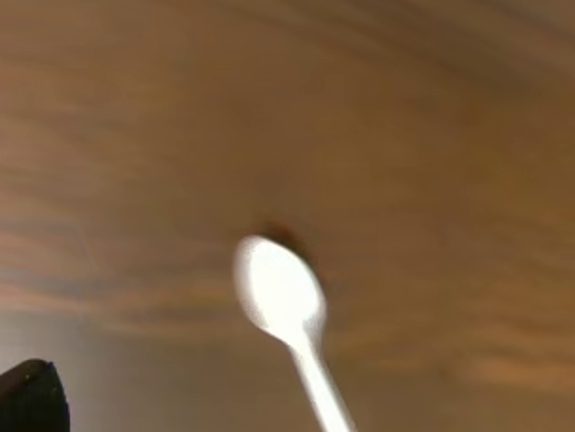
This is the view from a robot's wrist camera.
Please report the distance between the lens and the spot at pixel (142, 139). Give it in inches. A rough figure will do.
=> 14in.
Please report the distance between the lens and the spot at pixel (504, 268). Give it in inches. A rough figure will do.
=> 16in.
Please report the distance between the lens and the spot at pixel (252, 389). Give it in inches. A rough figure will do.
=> 15in.
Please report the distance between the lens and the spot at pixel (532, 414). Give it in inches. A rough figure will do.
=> 16in.
